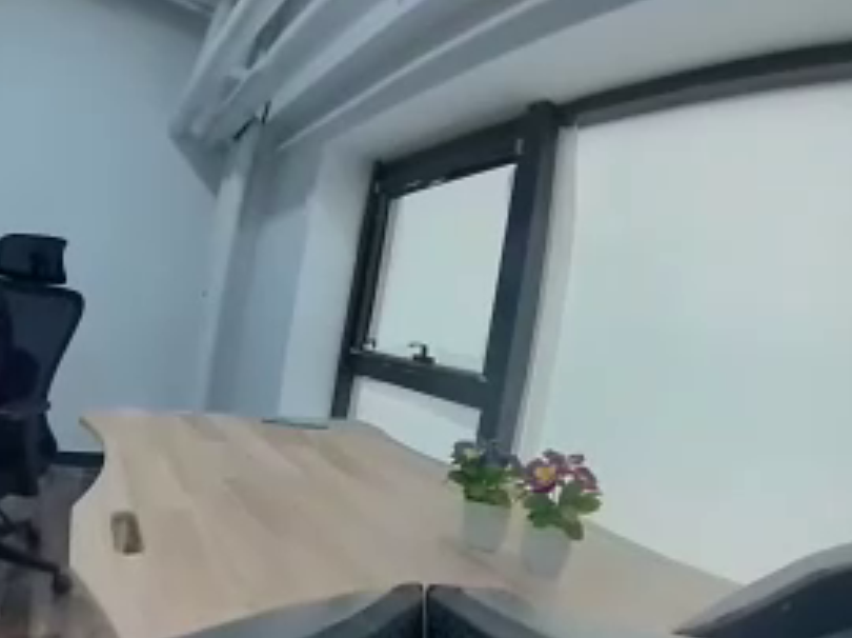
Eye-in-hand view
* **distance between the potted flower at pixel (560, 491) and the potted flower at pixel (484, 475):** 9.9 cm.
